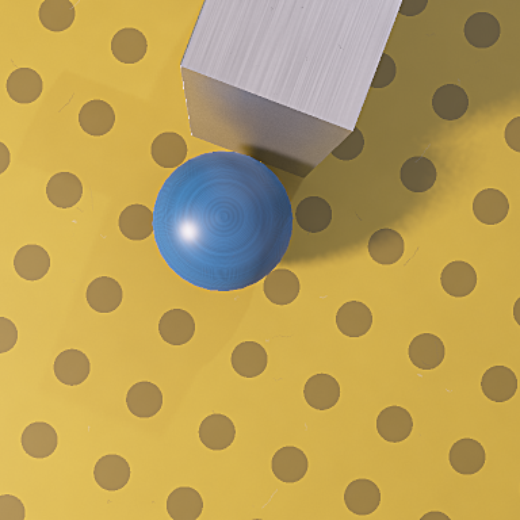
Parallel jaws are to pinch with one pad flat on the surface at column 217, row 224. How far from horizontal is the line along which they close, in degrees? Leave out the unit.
82
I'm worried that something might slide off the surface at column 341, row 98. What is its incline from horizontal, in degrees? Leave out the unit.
0
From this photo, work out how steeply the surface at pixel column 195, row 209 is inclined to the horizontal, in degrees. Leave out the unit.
23
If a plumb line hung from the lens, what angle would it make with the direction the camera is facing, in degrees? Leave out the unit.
4
